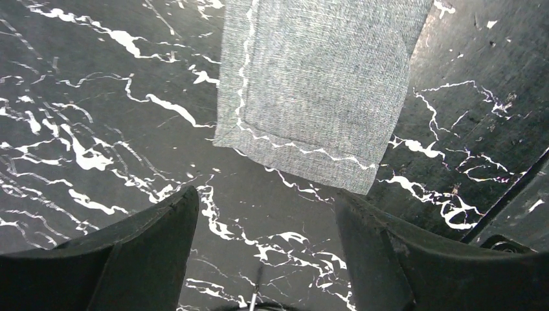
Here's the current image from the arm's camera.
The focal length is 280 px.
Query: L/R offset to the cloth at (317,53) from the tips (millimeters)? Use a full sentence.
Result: Seen from the wrist camera, the cloth at (317,53) is offset from the fingertips by 34 mm right.
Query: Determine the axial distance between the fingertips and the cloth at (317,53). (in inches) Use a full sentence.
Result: The forward offset of the cloth at (317,53) from the gripper's fingertips along the gripper's axis is 3.6 in.
